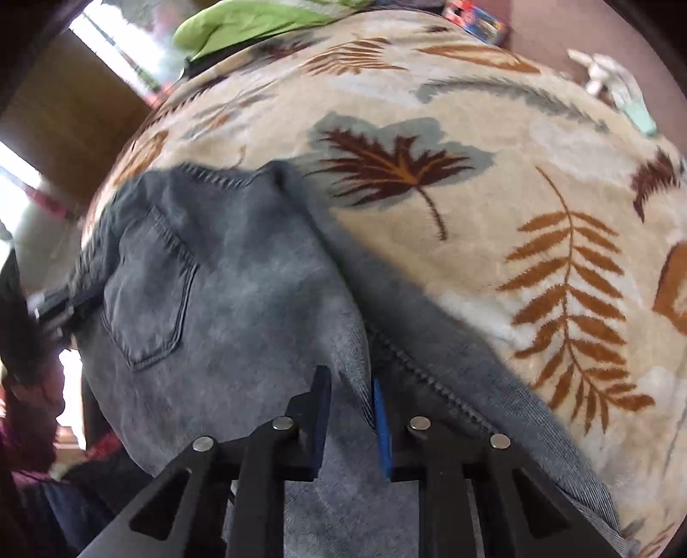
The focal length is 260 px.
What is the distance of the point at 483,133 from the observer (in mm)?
160

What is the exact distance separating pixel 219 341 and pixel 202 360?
1.8 cm

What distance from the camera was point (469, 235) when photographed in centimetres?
14.3

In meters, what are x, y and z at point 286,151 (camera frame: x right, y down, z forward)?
(-0.053, -0.131, 0.197)

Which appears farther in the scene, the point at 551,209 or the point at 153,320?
the point at 153,320

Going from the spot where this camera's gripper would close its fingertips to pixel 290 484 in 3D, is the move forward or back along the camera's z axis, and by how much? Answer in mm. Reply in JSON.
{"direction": "back", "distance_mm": 19}

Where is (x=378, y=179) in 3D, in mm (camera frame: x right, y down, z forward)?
(21, -86, 168)

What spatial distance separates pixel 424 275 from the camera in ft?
0.459

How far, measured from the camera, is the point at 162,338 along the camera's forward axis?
0.151 metres

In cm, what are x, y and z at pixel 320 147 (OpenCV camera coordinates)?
(-2.3, -12.9, 18.9)

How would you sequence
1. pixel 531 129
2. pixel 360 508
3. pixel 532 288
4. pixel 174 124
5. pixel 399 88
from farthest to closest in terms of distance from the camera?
pixel 174 124 → pixel 399 88 → pixel 531 129 → pixel 532 288 → pixel 360 508

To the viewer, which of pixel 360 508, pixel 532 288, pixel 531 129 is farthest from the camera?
pixel 531 129

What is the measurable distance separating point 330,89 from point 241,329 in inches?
10.14

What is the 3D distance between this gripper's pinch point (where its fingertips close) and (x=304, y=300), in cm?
4.5

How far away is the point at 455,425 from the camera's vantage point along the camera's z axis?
0.106m

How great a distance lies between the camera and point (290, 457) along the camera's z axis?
0.065 meters

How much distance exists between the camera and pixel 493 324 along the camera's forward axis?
119 mm

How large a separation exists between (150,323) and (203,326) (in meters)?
0.058

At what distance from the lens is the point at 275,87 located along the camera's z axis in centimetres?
24.1

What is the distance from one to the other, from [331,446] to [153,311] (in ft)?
0.512

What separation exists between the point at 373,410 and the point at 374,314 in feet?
0.151

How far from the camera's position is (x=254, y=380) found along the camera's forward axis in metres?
0.131

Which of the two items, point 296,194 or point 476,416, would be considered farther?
point 296,194

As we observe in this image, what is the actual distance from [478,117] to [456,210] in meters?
0.113

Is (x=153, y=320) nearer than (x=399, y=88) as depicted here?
Yes

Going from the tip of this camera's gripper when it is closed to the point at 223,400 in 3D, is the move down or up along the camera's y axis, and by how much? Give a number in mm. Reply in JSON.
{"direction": "down", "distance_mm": 19}

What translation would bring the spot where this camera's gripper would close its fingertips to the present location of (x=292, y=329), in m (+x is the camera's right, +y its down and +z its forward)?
(-0.029, -0.023, 0.002)
